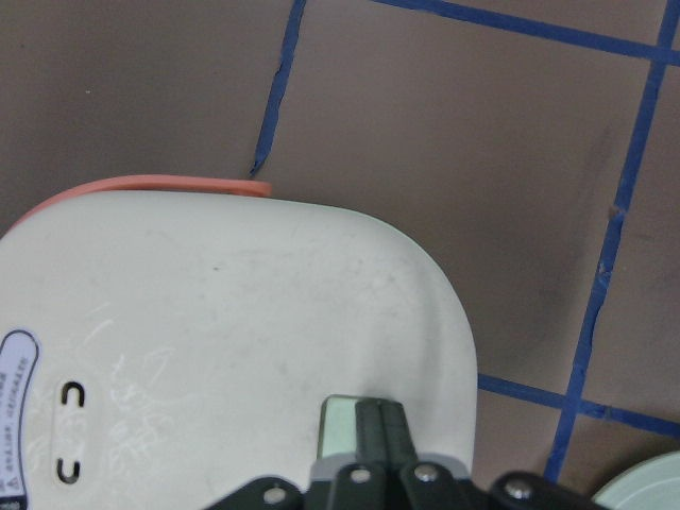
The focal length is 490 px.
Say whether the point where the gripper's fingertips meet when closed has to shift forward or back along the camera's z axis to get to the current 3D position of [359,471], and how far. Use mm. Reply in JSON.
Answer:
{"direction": "back", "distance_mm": 44}

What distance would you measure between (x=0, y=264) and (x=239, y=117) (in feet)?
0.69

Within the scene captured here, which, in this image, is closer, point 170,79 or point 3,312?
point 3,312

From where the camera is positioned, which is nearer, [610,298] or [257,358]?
[257,358]

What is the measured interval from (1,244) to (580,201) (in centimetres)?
32.1

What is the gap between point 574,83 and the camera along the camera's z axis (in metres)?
0.33

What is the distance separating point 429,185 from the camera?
0.34m

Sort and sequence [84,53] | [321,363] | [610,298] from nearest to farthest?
[321,363] → [610,298] → [84,53]

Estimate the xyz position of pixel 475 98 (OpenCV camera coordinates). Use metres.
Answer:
(0.088, -0.104, 0.333)

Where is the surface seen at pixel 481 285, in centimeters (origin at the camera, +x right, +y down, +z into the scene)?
(9.2, 2.3, 33.5)

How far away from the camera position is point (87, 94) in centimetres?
35.1

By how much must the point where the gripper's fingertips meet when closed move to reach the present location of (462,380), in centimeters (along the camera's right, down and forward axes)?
(2.8, -1.7, 0.3)

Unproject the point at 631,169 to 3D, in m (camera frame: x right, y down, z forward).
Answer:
(0.190, -0.055, 0.326)

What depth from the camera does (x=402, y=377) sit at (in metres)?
0.15

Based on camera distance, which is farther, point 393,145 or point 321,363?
point 393,145

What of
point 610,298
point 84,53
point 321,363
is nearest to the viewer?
point 321,363

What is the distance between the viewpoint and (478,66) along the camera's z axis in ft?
1.09

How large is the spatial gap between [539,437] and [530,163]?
18.6cm

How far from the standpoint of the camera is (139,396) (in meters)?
0.16

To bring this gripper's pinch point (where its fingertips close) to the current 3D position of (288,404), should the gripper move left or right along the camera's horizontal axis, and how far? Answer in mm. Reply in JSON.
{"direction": "left", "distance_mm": 29}

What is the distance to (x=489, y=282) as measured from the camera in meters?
0.34

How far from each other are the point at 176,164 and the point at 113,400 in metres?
0.22

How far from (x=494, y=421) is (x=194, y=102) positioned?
304 millimetres

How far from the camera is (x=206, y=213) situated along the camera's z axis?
0.16 meters

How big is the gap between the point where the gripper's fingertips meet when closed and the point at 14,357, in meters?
0.12

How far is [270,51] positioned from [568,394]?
313 mm

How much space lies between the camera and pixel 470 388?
16.5cm
